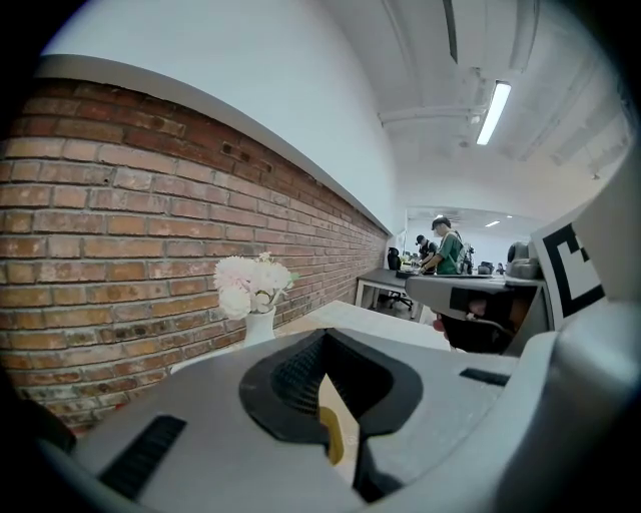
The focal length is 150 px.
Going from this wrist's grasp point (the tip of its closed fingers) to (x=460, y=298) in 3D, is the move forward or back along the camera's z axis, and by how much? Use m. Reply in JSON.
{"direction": "back", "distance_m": 0.018}

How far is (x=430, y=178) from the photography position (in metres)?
2.795

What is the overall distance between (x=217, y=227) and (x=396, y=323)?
2.760 ft

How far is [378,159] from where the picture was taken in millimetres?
1549

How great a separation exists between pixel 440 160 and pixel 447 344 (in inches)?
157.38

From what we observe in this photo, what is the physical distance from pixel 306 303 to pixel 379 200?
1.434 m

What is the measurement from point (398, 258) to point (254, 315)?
9.790 feet

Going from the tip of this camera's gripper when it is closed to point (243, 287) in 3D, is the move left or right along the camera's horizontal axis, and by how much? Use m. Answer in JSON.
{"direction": "left", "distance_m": 0.118}

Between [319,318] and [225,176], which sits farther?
[319,318]

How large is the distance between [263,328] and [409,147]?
3.681m

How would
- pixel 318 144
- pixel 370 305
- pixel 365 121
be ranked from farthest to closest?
pixel 370 305 > pixel 365 121 > pixel 318 144

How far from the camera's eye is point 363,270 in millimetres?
1905

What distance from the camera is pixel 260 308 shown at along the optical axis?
21.6 centimetres

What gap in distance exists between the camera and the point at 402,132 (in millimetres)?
2068

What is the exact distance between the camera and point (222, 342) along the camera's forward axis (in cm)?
49.1

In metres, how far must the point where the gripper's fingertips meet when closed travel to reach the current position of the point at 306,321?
0.559

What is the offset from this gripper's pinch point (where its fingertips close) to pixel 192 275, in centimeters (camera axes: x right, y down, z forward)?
(-42.3, 0.9, 28.9)

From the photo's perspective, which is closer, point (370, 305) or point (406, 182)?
point (370, 305)

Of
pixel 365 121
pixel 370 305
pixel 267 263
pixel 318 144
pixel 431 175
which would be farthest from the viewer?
pixel 431 175

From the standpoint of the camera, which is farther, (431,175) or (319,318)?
(431,175)

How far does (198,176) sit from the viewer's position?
371 millimetres

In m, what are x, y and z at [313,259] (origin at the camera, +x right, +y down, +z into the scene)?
(-0.053, 0.022, 0.964)

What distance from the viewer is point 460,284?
93mm

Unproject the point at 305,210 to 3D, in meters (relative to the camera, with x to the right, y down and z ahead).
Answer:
(-0.093, -0.254, 0.840)

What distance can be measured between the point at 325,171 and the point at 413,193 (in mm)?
3232

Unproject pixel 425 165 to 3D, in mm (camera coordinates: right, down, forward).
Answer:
(2374, -2075, 2808)

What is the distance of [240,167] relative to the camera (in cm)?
48.5
